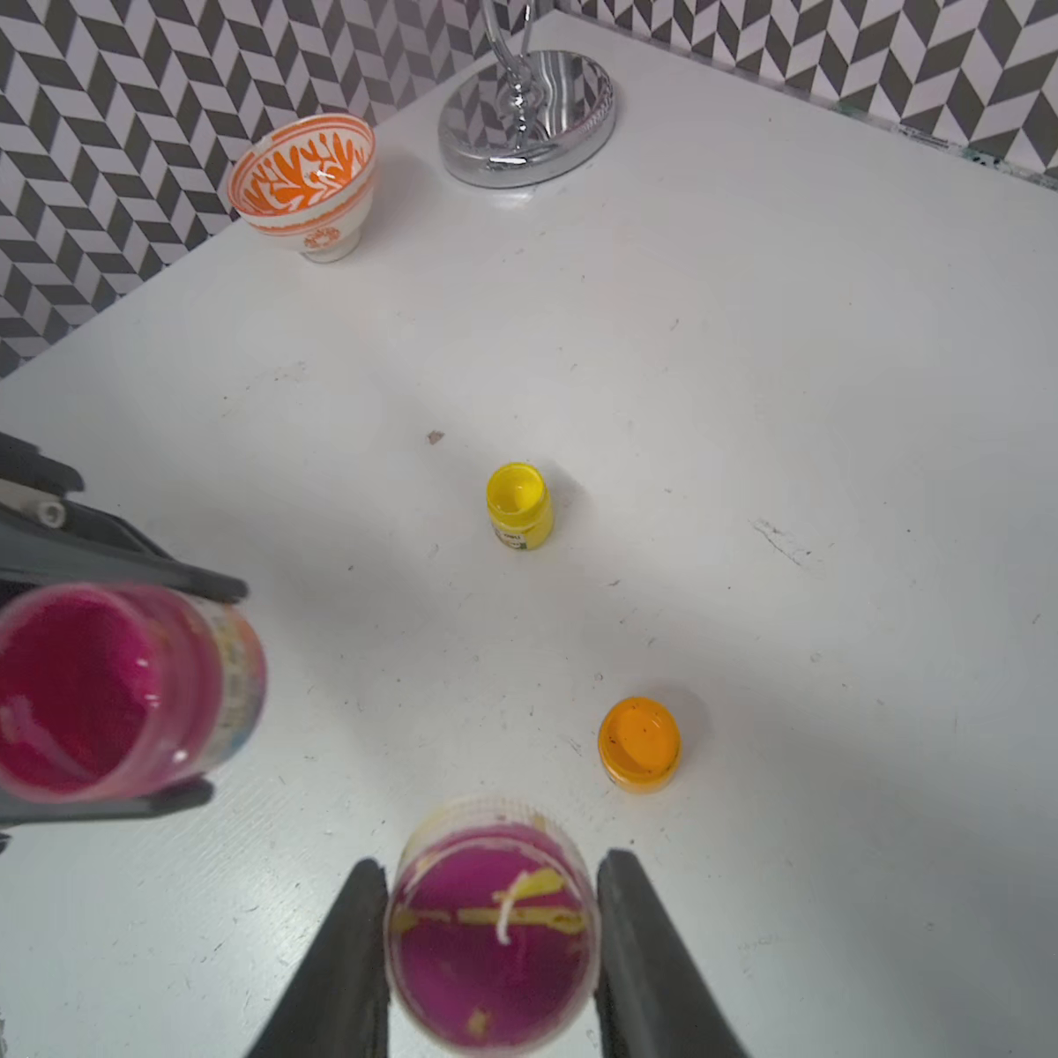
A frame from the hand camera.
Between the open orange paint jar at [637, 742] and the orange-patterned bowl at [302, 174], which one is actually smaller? The open orange paint jar
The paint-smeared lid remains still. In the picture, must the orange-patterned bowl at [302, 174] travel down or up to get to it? Down
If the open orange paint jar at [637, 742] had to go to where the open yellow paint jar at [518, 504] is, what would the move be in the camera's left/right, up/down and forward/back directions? 42 millimetres left, 97 millimetres up, 67 millimetres forward
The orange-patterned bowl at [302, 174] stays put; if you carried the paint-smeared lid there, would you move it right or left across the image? Left
